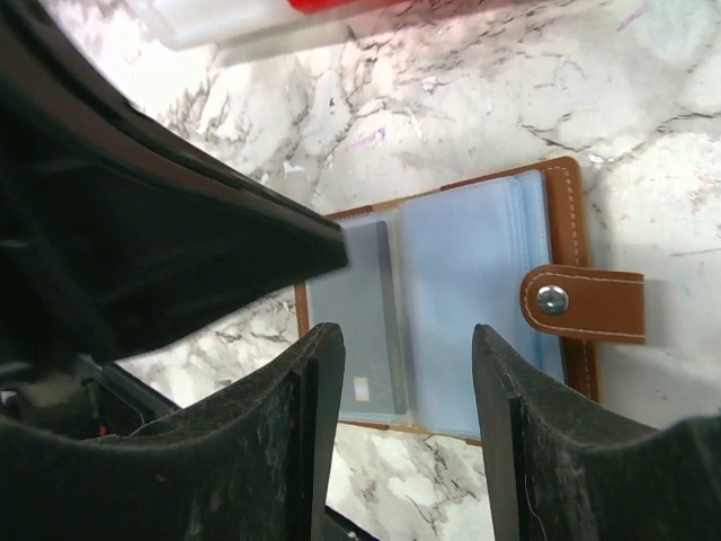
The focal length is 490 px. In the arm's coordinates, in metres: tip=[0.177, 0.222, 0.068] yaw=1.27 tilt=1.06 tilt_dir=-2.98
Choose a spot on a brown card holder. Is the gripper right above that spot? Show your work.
Brown card holder: pixel (601, 318)
Where the gripper would land: (499, 323)
Error right in the picture ≈ 0.049 m
Error up in the picture ≈ 0.005 m
Picture right, in the arm's axes = (cos(yaw), sin(yaw)) = (cos(1.27), sin(1.27)) = (0.296, 0.955)
Picture up, in the arm's axes = (-sin(yaw), cos(yaw)) = (-0.955, 0.296)
Move = error right × picture right + error up × picture up = 0.049 × (0.296, 0.955) + 0.005 × (-0.955, 0.296) = (0.010, 0.048) m
Goal = tip + move = (0.177, 0.222) + (0.010, 0.048) = (0.187, 0.270) m
Length of the move = √(0.010² + 0.048²) = 0.049 m
Lined up (within 0.02 m)? 0.049 ≥ 0.02, so no
